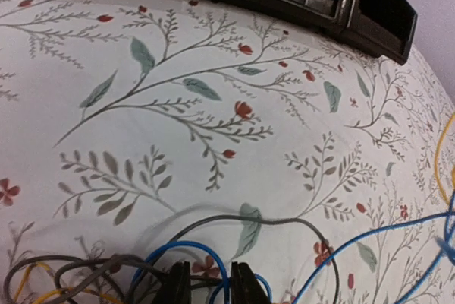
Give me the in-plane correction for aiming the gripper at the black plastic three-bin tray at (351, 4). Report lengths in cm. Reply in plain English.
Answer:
12.2 cm right and 11.7 cm up to line up with the black plastic three-bin tray at (351, 4).
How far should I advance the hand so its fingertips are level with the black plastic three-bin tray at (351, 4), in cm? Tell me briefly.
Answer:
15.2 cm.
